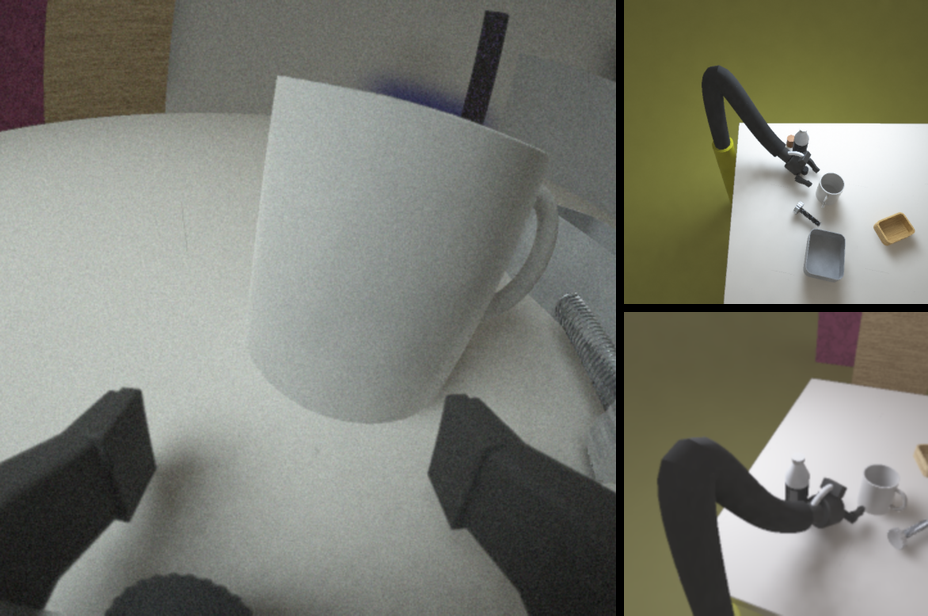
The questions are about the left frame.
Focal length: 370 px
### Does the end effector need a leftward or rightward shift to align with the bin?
Right, as far as I can tell.

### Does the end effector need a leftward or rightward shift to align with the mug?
Right, as far as I can tell.

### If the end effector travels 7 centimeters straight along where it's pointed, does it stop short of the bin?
yep

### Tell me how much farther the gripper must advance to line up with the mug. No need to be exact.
Approximately 1 centimeter.

